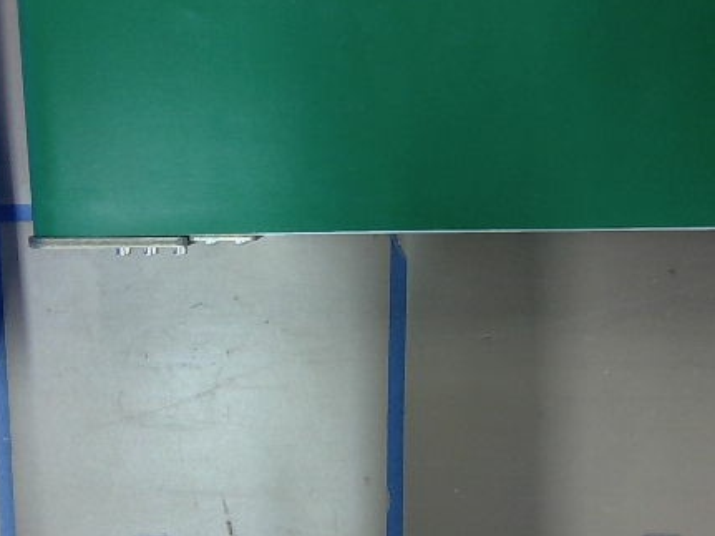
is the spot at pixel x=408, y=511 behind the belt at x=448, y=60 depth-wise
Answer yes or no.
Yes.
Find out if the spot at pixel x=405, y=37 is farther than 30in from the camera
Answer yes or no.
No.
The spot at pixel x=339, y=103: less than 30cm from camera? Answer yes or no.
No.
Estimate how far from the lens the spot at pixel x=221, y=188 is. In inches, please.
15in.
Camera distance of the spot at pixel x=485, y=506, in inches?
19in.
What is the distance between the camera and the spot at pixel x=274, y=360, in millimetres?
463mm.
